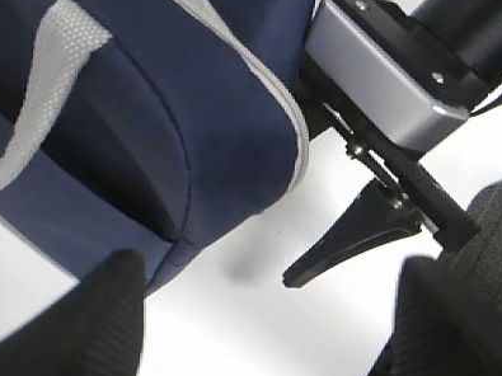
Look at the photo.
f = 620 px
Input: To aim the TCP right at the bag at 95,23, is that up or down in the image?
Output: Up
Input: how far forward along the gripper's pointing direction is the bag at 95,23 relative to the finger tips
Output: Roughly 96 mm
Input: hmm, the bag at 95,23... left of my hand or right?
Output: Left
